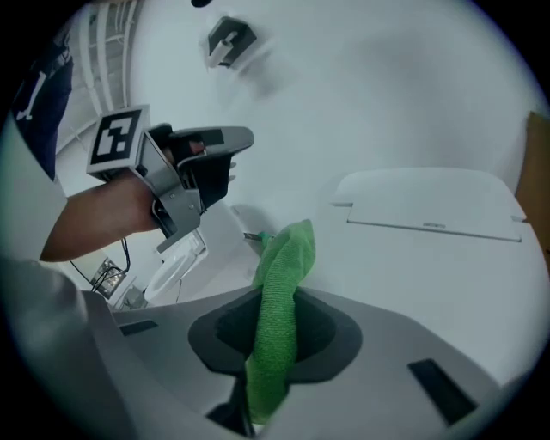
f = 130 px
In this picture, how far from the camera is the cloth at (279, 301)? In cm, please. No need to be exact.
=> 9
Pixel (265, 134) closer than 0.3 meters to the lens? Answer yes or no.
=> no
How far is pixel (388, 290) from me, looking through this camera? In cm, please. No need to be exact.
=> 11
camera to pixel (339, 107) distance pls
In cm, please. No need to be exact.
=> 29
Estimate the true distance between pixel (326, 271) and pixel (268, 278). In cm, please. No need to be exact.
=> 11
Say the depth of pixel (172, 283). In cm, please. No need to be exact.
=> 52
